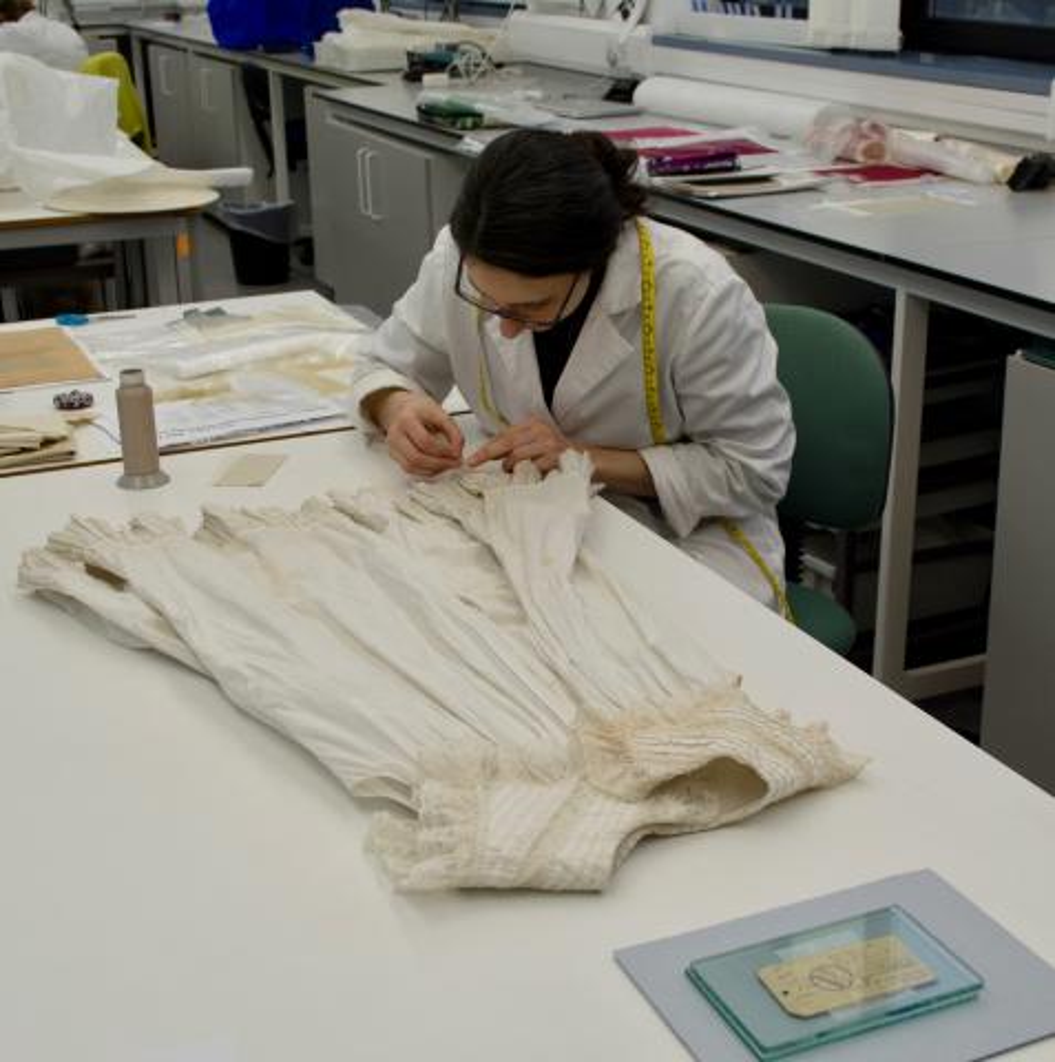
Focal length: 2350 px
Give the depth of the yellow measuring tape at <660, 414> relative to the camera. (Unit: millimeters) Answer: It's roughly 2719 mm from the lens.
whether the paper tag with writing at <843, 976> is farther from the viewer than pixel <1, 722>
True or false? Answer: false
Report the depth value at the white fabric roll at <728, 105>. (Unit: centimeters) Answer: Somewhere near 453.5 cm.
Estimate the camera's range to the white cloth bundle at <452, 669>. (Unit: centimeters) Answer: Depth: 210.5 cm.
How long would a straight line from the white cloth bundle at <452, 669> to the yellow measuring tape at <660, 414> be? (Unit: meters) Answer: Close to 0.702 m.
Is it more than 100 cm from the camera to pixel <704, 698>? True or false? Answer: true
